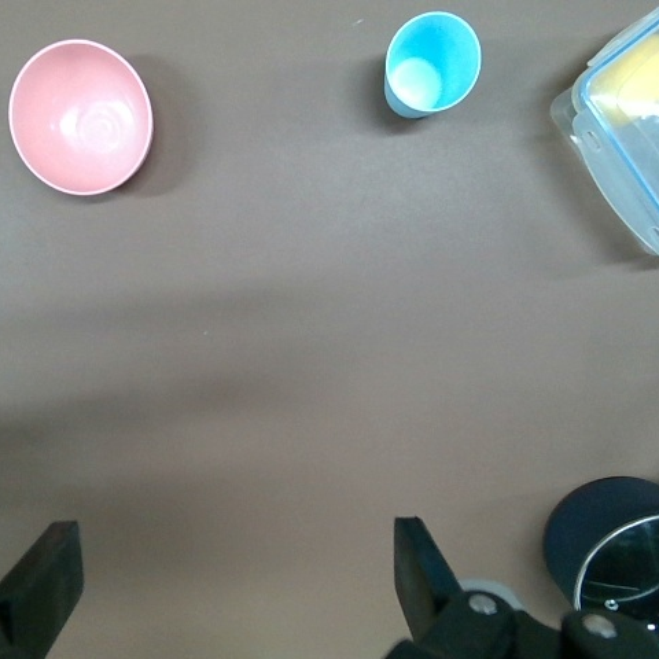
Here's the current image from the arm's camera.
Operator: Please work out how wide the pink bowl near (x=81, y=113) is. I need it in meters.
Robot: about 0.132 meters
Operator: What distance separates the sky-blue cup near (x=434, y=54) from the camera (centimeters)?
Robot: about 48.5 centimeters
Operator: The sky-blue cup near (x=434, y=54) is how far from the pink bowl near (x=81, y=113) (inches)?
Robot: about 13.4 inches
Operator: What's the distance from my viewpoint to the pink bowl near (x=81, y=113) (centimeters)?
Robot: about 52.0 centimeters
